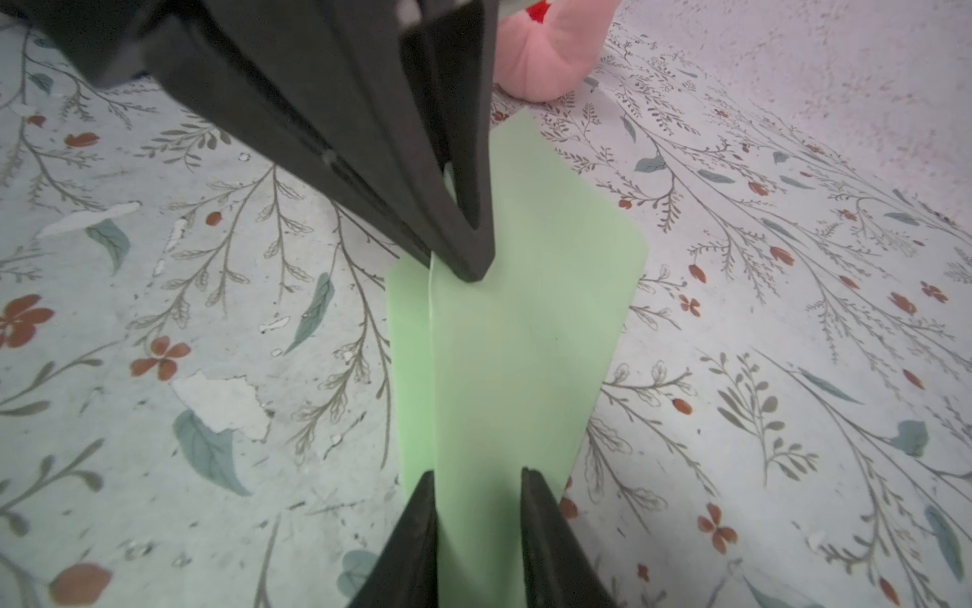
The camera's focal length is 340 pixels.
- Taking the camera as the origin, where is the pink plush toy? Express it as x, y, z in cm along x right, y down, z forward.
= 4.4, -16.1, 22.9
